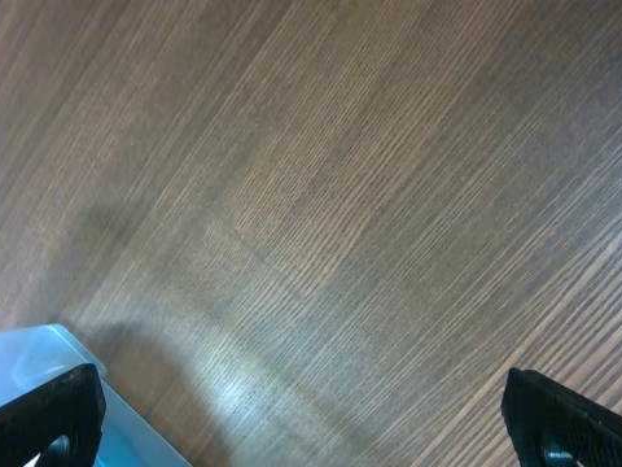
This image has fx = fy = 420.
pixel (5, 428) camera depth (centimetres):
6.5
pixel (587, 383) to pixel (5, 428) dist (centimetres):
28.4
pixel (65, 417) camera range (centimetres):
8.0
